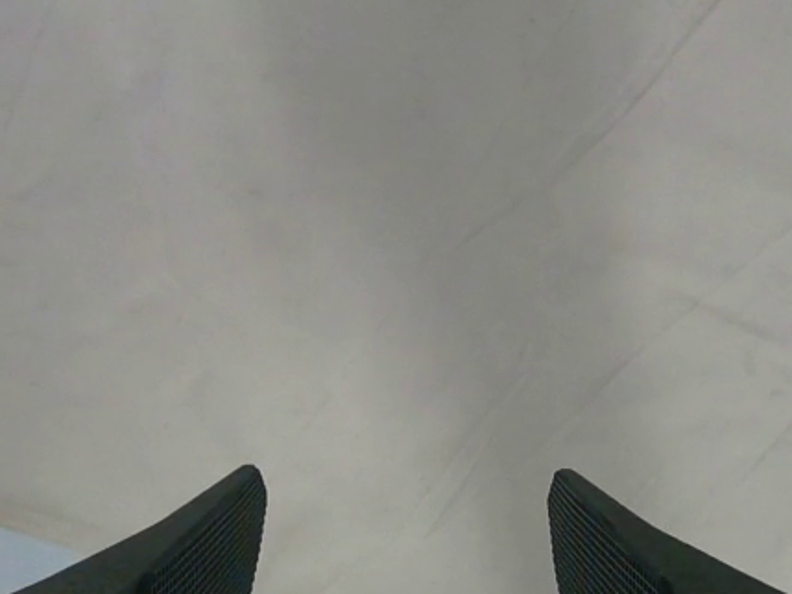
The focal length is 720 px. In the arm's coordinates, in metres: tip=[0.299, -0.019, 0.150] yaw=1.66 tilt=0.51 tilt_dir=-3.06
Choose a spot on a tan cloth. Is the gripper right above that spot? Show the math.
Tan cloth: at (405, 224)
Where the gripper would land: (407, 316)
Error right in the picture ~ -0.001 m
Error up in the picture ~ 0.035 m
Picture right, in the arm's axes = (cos(yaw), sin(yaw)) = (cos(1.66), sin(1.66)) = (-0.089, 0.996)
Picture up, in the arm's axes = (-sin(yaw), cos(yaw)) = (-0.996, -0.089)
Move = error right * picture right + error up * picture up = -0.001 * (-0.089, 0.996) + 0.035 * (-0.996, -0.089) = (-0.035, -0.004) m
New position = tip + move = (0.299, -0.019) + (-0.035, -0.004) = (0.264, -0.023) m
Distance to move = sqrt((-0.035)**2 + (-0.004)**2) = 0.035 m
Lined up (within 0.02 m)? 0.035 >= 0.02, so no
